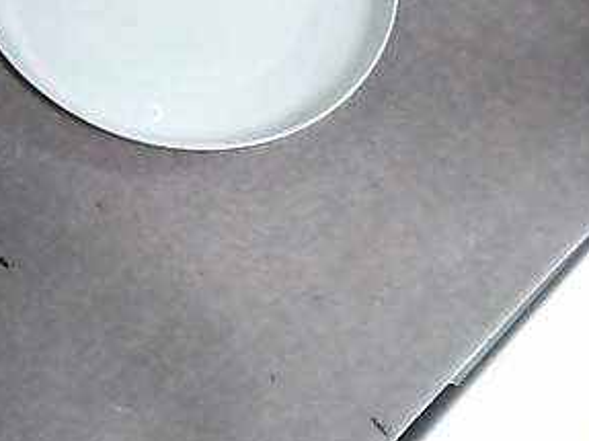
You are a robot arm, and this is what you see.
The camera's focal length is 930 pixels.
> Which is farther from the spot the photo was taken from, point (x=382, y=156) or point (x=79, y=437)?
point (x=382, y=156)
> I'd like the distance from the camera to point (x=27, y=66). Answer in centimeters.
about 37.6 centimetres
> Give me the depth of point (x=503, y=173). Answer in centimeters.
about 41.7 centimetres
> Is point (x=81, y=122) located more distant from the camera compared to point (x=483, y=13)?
no
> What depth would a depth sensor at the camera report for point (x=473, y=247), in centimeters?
about 40.1 centimetres
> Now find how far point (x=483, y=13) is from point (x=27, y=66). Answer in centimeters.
about 21.2 centimetres
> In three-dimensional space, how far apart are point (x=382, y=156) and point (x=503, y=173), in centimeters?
about 5.6 centimetres
